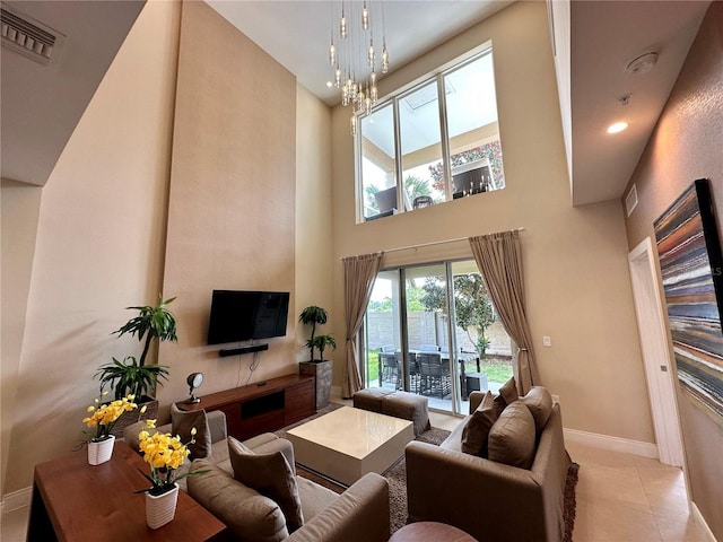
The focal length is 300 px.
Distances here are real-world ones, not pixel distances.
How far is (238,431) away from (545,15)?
23.8 ft

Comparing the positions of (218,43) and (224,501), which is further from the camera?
(218,43)

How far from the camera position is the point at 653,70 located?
1.75 meters

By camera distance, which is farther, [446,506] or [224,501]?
[446,506]

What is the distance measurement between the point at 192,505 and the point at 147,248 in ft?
10.9

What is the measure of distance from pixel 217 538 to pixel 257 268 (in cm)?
405

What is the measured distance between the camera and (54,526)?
135cm

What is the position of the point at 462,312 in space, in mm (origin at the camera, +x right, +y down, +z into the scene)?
(1587, 647, 4738)

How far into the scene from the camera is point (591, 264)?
378 cm

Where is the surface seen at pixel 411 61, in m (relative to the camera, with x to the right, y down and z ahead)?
(0.96, -4.00, 5.77)

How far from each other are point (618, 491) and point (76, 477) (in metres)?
4.10

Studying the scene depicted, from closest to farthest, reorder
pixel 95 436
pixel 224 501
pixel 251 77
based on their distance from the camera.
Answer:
1. pixel 224 501
2. pixel 95 436
3. pixel 251 77

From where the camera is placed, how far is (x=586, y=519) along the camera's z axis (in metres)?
2.34

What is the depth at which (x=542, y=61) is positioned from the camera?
4.38 metres

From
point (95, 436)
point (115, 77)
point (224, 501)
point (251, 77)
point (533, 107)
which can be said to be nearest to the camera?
point (224, 501)

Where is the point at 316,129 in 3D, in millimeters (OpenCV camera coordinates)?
(-973, -3093, 6586)

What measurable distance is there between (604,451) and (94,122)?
6.93m

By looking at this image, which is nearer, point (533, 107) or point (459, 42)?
point (533, 107)

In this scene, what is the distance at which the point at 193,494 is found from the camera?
5.09 feet

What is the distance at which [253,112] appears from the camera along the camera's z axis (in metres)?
5.18

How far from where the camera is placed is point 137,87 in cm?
383

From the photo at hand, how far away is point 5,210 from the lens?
2740mm

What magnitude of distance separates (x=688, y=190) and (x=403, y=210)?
13.5ft
